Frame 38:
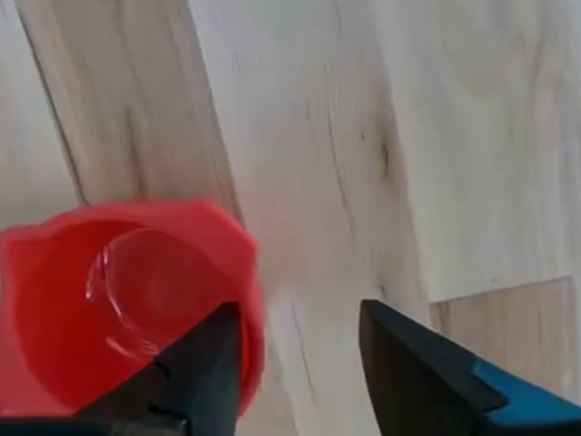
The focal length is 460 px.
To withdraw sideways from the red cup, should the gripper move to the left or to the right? Right
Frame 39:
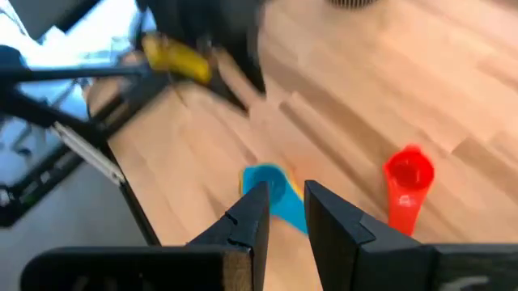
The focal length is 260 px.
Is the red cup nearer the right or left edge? Right
